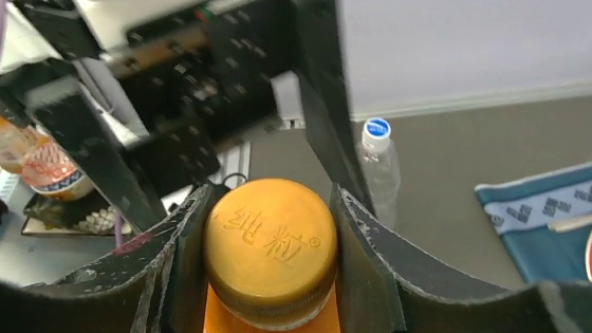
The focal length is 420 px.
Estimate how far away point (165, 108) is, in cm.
21.0
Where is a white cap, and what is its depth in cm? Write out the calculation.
Pixel: (375, 140)
Edges: (376, 118), (376, 151)
Size in the image = 151 − 118 = 33 px
Physical size ≈ 3.7 cm
Distance = focal length × physical size ÷ size in the image = 420 × 3.7 ÷ 33 = 47.1 cm
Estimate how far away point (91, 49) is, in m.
0.196
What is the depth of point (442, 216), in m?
0.617
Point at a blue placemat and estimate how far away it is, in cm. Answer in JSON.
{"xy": [521, 208], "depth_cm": 59.6}
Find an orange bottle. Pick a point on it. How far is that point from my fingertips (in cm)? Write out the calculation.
Where the fingertips would meet: pixel (274, 197), depth ≈ 14.9 cm
Orange bottle: pixel (270, 243), depth ≈ 11.5 cm
Forward = object depth − fingertip depth = 11.5 − 14.9 = -3.4 cm
Right of the fingertips ≈ -0.1 cm
Down from the fingertips ≈ 0.8 cm
Straight-line distance = √(forward² + right² + down²) = √((-3.4)² + (-0.1)² + 0.8²) = 3.5 cm
